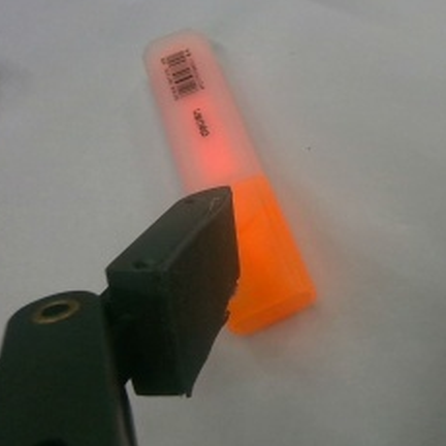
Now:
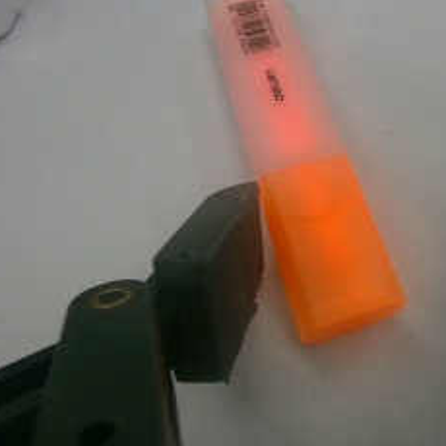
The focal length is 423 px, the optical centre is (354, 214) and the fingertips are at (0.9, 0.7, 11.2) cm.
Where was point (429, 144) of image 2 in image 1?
[345, 154]
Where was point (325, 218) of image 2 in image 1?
[245, 229]
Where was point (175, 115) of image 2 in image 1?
[127, 158]
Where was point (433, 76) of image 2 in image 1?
[348, 93]
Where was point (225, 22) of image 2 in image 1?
[159, 73]
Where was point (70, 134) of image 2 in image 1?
[41, 187]
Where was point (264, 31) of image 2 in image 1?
[191, 78]
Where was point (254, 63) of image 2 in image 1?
[184, 106]
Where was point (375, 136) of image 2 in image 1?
[296, 153]
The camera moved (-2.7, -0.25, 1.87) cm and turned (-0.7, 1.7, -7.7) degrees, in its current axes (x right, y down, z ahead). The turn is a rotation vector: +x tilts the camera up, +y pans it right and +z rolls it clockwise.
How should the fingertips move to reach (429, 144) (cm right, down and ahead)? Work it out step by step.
Match in image 1: (345, 154)
Lens distortion: small
Without the rotation = (345, 154) rotated by (0.7, -1.7, 7.7) degrees = (341, 147)
Parallax in x = 341 − 429 = -88 px
Pixels from centre = 341 − 354 = -13 px
Depth = (focal length × move right − pixels from centre × move ahead) ÷ parallax = (423 × (-2.7) − (-13) × 1.87) ÷ (-88) = (-1142.1 − (-24.31)) ÷ (-88) = -1117.79 ÷ (-88) = 12.7 cm
Right of the camera = (x − centre x) × depth ÷ focal length = (429 − 354) × 12.7 ÷ 423 = 2.3 cm
Down from the camera = (y − centre y) × depth ÷ focal length = (144 − 214) × 12.7 ÷ 423 = -2.1 cm
Offset = (right, down, depth) − fingertips = (2.3, -2.1, 12.7) − (0.9, 0.7, 11.2) = (1.4, -2.8, 1.5) cm
Would the fingertips close on that exact spot? no
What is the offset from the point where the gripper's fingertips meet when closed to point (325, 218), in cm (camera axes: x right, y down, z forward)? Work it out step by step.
Match in image 1: (245, 229)
Lens distortion: small
Without the rotation = (245, 229) rotated by (0.7, -1.7, 7.7) degrees = (231, 208)
Parallax in x = 231 − 325 = -94 px
Pixels from centre = 231 − 354 = -123 px
Depth = (focal length × move right − pixels from centre × move ahead) ÷ parallax = (423 × (-2.7) − (-123) × 1.87) ÷ (-94) = (-1142.1 − (-230.01)) ÷ (-94) = -912.09 ÷ (-94) = 9.7 cm
Right of the camera = (x − centre x) × depth ÷ focal length = (325 − 354) × 9.7 ÷ 423 = -0.7 cm
Down from the camera = (y − centre y) × depth ÷ focal length = (218 − 214) × 9.7 ÷ 423 = 0.1 cm
Offset = (right, down, depth) − fingertips = (-0.7, 0.1, 9.7) − (0.9, 0.7, 11.2) = (-1.6, -0.6, -1.5) cm
Would the fingertips close on that exact spot? maybe
